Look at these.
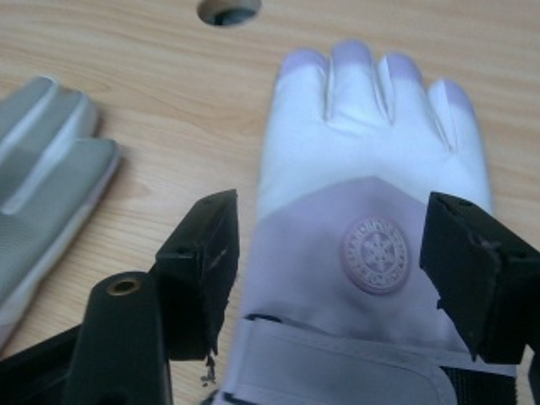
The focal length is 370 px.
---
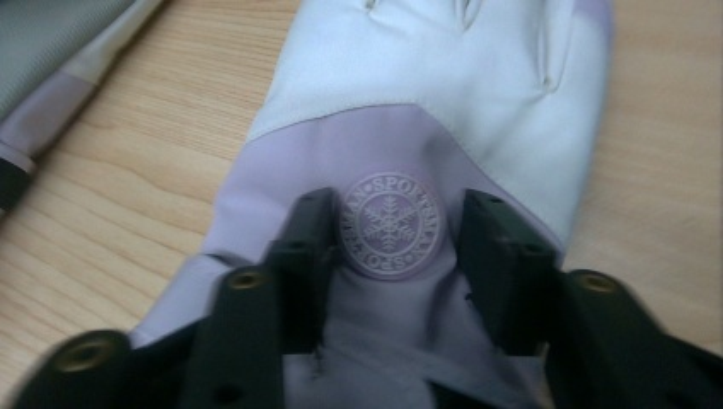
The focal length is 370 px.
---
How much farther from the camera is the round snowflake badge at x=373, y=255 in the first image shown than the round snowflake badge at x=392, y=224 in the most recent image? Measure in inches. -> 1.9 inches
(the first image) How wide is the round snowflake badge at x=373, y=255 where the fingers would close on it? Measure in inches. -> 1.0 inches
